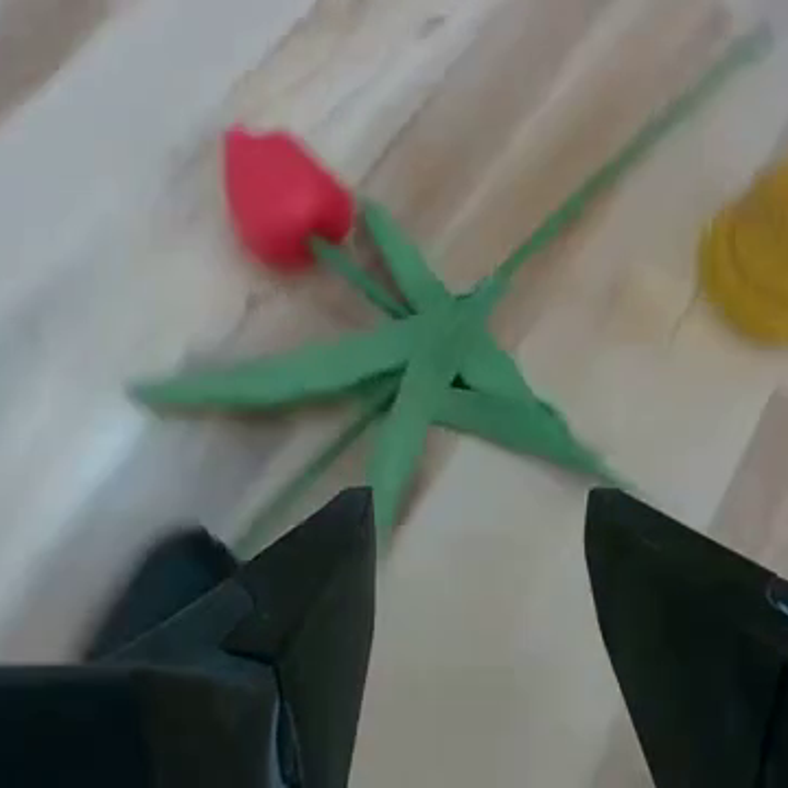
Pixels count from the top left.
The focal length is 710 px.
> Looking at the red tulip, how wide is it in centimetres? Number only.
3.8
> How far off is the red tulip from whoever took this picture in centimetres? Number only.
20.4
